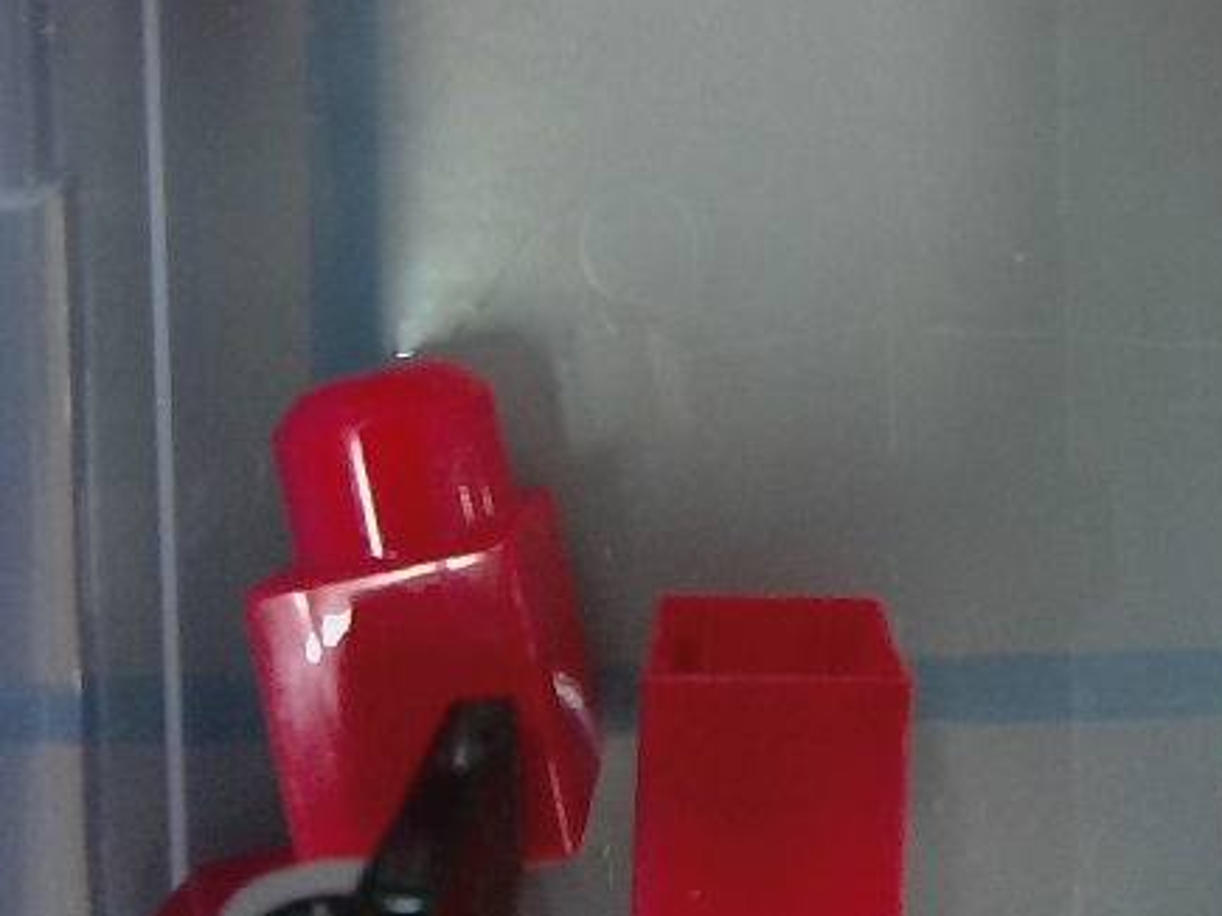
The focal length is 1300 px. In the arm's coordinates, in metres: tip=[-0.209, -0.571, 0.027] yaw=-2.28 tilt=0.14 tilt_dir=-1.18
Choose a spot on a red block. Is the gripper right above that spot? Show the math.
Red block: pixel (779, 698)
Going straight down, the gripper lands at: (872, 733)
Offset right in the image ≈ -0.011 m
Offset up in the image ≈ 0.009 m
Image right, in the arm's axes = (cos(yaw), sin(yaw)) = (cos(-2.28), sin(-2.28)) = (-0.651, -0.759)
Image up, in the arm's axes = (-sin(yaw), cos(yaw)) = (0.759, -0.651)
Move = offset right × image right + offset up × image up = -0.011 × (-0.651, -0.759) + 0.009 × (0.759, -0.651) = (0.014, 0.002) m
Goal = tip + move = (-0.209, -0.571) + (0.014, 0.002) = (-0.195, -0.569) m
Length of the move = √(0.014² + 0.002²) = 0.014 m
Lined up (within 0.02 m)? 0.014 < 0.02, so yes
